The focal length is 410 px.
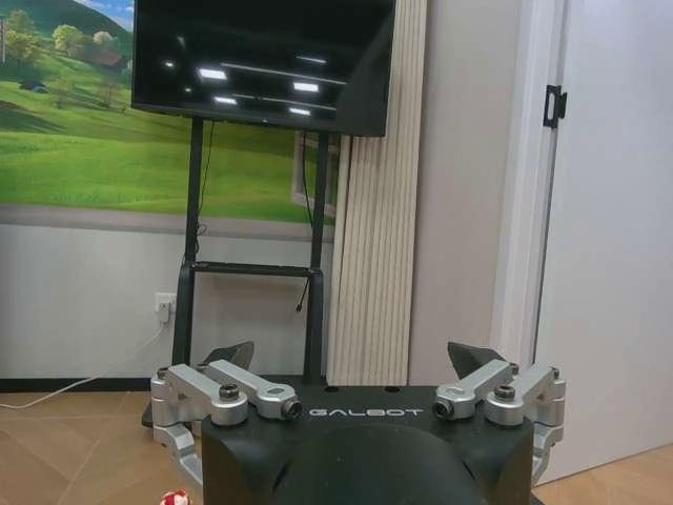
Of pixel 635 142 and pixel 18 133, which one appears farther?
pixel 18 133

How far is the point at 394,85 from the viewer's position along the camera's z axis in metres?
1.732

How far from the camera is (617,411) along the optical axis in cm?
140.3

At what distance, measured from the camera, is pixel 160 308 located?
5.676 feet

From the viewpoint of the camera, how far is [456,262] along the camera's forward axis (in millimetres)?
1538

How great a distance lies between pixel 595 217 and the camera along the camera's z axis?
1.298 m

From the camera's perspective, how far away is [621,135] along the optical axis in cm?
129.5

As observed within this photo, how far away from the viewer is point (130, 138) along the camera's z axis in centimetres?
166.2

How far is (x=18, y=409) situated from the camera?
152.3 centimetres

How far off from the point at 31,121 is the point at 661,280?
7.855ft

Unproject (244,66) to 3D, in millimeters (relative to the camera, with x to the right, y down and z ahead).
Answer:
(-317, -701, 1504)

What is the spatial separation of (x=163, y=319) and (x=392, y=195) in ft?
3.643

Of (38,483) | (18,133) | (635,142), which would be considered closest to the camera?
(38,483)

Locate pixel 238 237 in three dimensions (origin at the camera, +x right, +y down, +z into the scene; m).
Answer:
(-0.404, -0.085, 1.798)

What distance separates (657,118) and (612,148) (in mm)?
208

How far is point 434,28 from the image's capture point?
175.4 cm

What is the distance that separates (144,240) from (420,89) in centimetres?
133.5

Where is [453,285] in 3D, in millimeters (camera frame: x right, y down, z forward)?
(467, 110, 1555)

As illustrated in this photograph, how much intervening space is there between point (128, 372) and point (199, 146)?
1.006 meters

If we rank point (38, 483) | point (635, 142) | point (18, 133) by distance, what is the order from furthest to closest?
point (18, 133) > point (635, 142) > point (38, 483)

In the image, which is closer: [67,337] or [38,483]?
[38,483]

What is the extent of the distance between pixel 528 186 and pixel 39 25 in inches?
73.34

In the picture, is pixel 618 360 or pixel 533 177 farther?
pixel 618 360
